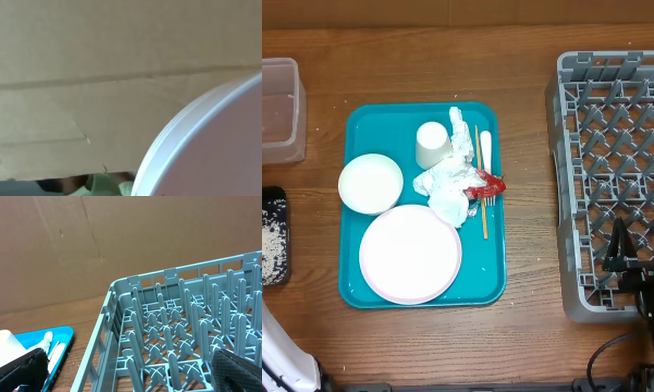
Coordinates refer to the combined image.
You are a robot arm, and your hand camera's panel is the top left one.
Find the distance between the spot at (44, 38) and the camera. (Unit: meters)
Approximately 0.348 meters.
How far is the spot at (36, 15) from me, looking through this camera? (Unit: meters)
I'd estimate 0.334 meters.
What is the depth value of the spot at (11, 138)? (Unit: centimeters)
41.5 centimeters, roughly.
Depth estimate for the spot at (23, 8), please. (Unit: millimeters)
About 330 millimeters.
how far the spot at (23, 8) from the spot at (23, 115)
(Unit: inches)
It's about 4.8 inches.
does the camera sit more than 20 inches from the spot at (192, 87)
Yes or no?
no
